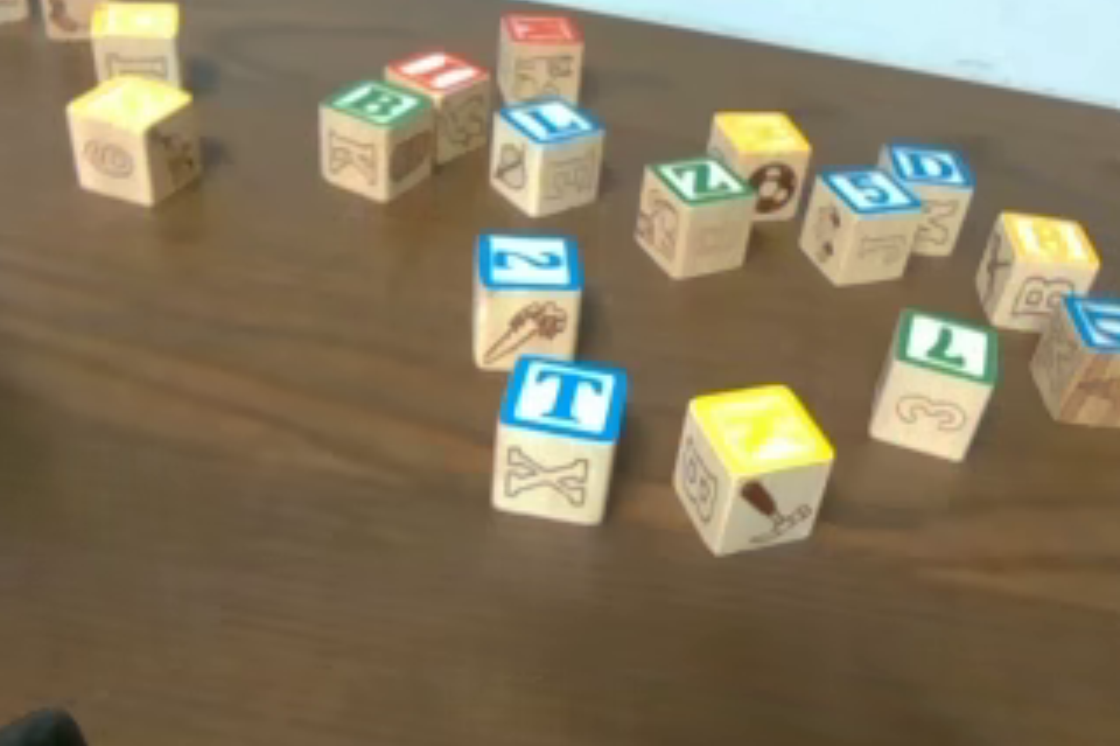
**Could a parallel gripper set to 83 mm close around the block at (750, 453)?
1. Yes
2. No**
1.

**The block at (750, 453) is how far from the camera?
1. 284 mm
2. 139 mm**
1.

